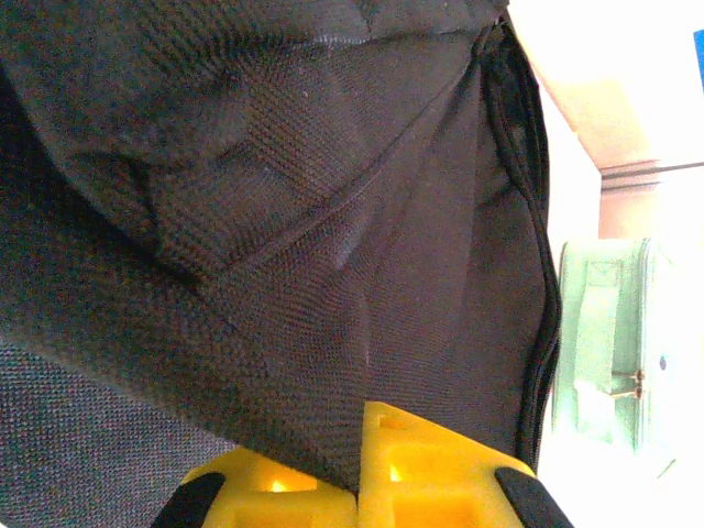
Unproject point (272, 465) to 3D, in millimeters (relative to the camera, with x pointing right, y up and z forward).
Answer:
(-13, -33, 69)

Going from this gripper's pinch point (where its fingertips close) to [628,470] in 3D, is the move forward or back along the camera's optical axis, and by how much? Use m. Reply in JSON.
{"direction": "forward", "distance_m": 0.328}

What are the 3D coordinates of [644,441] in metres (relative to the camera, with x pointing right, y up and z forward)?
(0.281, -0.172, 0.412)

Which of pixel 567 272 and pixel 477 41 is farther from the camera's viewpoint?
pixel 567 272

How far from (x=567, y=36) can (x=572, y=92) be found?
0.321 ft

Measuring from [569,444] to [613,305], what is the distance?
0.156 m

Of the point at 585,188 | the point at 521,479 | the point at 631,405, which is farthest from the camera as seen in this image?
the point at 585,188

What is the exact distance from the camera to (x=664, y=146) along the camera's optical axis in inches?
24.06

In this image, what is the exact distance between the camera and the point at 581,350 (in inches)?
17.80

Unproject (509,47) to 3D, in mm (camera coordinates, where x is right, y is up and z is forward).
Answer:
(100, 138, 274)

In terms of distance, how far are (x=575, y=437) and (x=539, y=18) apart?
1.433ft

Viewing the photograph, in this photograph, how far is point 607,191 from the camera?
70.0cm

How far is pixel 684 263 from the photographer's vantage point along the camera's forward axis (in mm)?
615

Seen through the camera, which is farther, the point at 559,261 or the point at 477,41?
the point at 559,261

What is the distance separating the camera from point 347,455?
0.223ft

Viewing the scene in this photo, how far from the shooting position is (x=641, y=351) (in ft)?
1.391

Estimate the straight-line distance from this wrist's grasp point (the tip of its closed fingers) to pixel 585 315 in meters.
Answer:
0.444

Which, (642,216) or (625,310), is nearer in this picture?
(625,310)

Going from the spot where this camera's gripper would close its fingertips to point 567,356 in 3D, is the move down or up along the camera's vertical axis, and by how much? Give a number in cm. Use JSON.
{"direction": "down", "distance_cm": 6.7}

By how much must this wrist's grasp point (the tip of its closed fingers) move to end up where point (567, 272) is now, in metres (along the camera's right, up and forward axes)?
(0.244, 0.025, 0.400)

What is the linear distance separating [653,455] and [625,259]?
19.7 cm

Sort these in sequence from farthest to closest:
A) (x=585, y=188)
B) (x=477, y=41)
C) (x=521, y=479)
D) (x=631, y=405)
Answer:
(x=585, y=188)
(x=631, y=405)
(x=477, y=41)
(x=521, y=479)

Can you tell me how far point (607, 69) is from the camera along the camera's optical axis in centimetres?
49.0

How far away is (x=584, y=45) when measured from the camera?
46.0 centimetres

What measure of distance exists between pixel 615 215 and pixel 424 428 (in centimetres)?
73.9

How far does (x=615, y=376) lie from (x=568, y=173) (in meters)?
0.247

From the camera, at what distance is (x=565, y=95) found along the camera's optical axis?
1.771 ft
